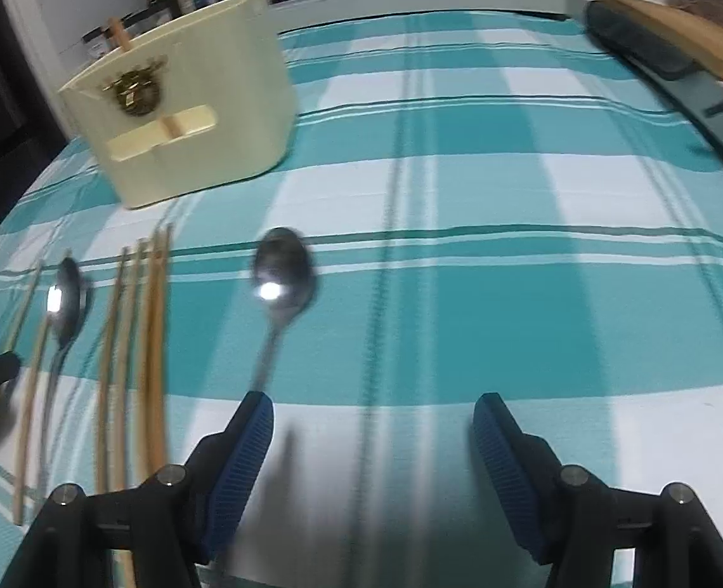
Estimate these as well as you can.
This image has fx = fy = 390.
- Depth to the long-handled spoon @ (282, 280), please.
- 17.7 centimeters, roughly.
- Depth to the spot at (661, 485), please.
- 10.0 centimeters, roughly.
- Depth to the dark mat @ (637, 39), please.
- 27.4 centimeters, roughly.
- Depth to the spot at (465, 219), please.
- 20.3 centimeters, roughly.
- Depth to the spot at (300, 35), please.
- 52.6 centimeters, roughly.
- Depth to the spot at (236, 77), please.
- 21.3 centimeters, roughly.
